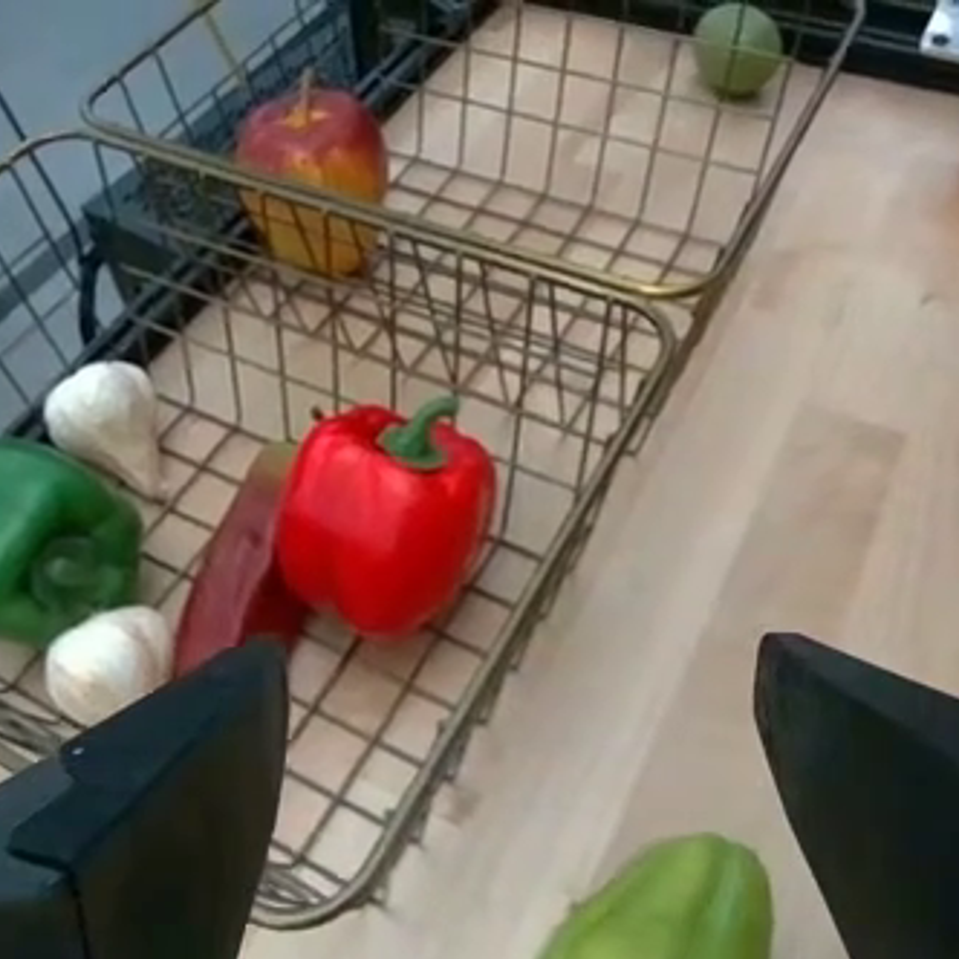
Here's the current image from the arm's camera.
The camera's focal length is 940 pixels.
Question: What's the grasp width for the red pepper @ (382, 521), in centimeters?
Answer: 7.6

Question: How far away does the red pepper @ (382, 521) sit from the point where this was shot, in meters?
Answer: 0.326

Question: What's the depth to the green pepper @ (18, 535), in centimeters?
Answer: 33.3

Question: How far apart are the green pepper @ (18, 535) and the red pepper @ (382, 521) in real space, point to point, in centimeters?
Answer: 13.1

